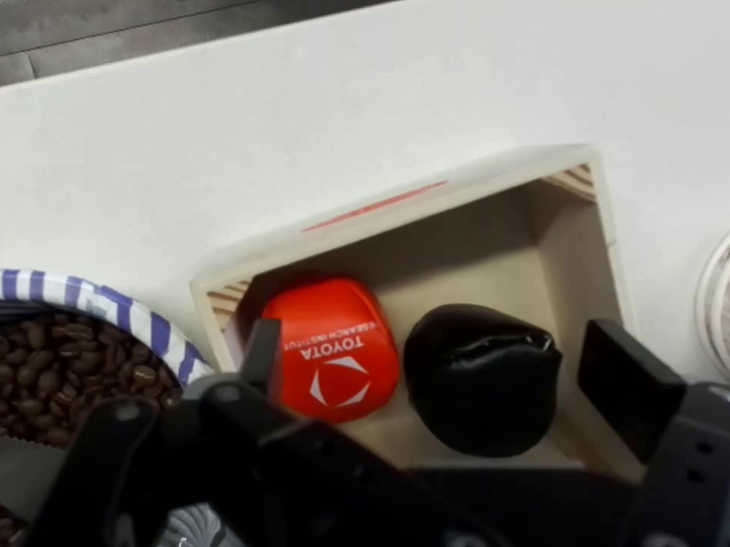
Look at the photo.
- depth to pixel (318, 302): 19 cm.
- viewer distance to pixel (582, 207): 19 cm.
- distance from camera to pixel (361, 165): 23 cm.
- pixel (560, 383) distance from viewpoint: 25 cm.
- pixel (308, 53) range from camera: 22 cm.
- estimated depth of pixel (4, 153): 21 cm.
